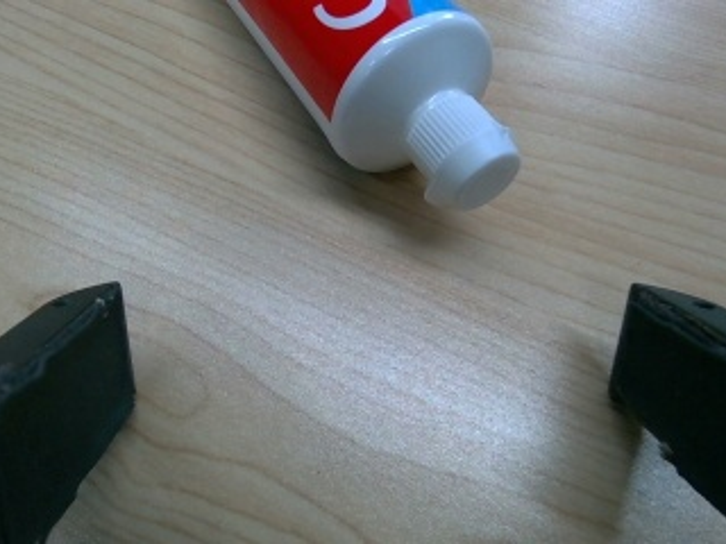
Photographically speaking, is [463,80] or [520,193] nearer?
[463,80]

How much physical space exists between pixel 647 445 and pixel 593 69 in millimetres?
101

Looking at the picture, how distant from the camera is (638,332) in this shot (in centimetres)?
8.1

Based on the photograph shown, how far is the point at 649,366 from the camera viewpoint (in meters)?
0.079

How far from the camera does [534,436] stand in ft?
0.320

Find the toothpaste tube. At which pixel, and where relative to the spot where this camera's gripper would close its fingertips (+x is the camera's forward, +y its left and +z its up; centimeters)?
(459, 141), offset (-2.0, -1.7, 3.1)

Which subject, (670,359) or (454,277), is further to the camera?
(454,277)

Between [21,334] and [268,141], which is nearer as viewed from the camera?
[21,334]

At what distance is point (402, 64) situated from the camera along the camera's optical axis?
0.092 m

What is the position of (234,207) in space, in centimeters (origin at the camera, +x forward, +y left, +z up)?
(11.6, 3.1, 1.5)

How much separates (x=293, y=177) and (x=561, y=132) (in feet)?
0.231

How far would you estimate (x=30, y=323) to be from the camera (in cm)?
6.6

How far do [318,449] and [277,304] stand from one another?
1.22 inches

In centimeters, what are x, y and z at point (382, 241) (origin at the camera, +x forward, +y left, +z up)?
(11.4, -0.4, 0.7)

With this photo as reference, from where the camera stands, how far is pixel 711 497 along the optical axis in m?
0.072

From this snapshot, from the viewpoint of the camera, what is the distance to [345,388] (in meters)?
0.099

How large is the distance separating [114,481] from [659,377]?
0.094 m

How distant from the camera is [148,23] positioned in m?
0.142
